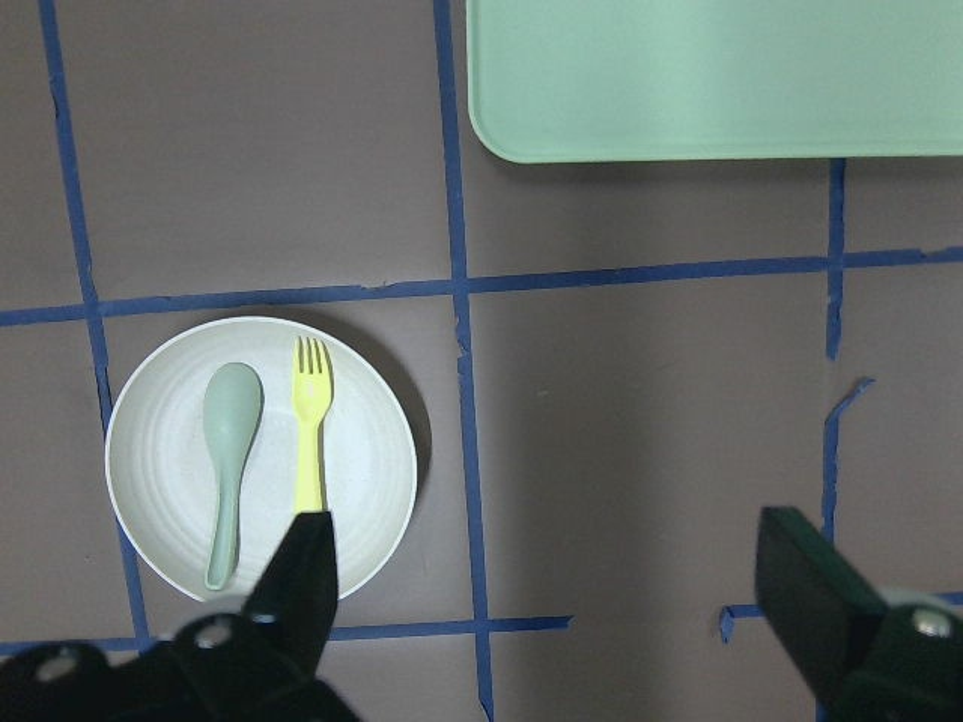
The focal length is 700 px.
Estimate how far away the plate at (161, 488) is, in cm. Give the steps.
True span ≈ 19.6 cm
Edges: (105, 459), (414, 455)
Span in the image = √((414 - 105)² + (459 - 455)²) = 309 px
Distance from the camera = focal length × true span / span in the image = 700 × 19.6 / 309 = 44.4 cm
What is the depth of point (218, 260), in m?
0.451
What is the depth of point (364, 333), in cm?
45.9
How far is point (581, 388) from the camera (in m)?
0.462
